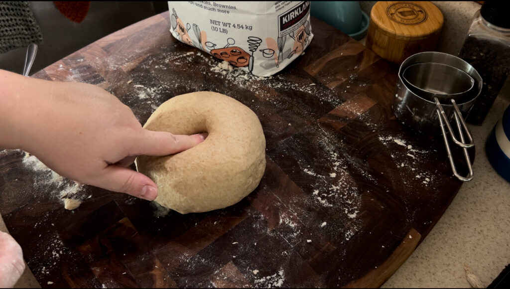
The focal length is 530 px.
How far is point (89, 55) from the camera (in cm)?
64.2
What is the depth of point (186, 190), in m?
0.473
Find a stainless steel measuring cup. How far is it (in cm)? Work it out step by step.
Position in the image: (438, 98)
Edge pixels: (420, 53), (469, 180)
Span in the image = sqrt((469 - 420)^2 + (180 - 53)^2) = 136 px
Actual span: about 14.0 cm
Distance from the camera = focal length * actual span / span in the image = 530 * 14.0 / 136 = 54.6 cm
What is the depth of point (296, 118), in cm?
56.7
